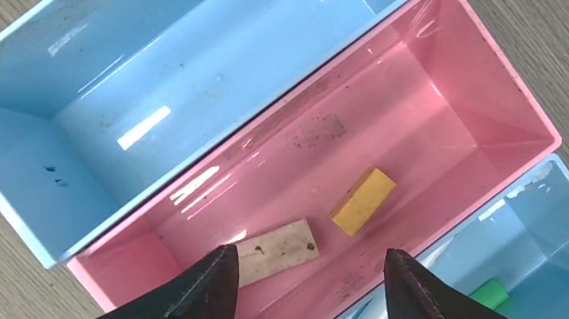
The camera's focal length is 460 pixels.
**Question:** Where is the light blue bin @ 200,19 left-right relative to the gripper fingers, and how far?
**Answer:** 5.5 cm to the left

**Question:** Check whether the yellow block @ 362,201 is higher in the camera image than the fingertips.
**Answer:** yes

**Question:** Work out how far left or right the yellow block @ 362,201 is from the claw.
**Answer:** 2.2 cm to the right

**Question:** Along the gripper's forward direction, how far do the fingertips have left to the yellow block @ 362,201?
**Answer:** 5.3 cm

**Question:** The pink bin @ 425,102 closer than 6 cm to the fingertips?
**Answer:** no

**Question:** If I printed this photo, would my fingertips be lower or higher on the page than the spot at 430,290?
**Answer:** higher

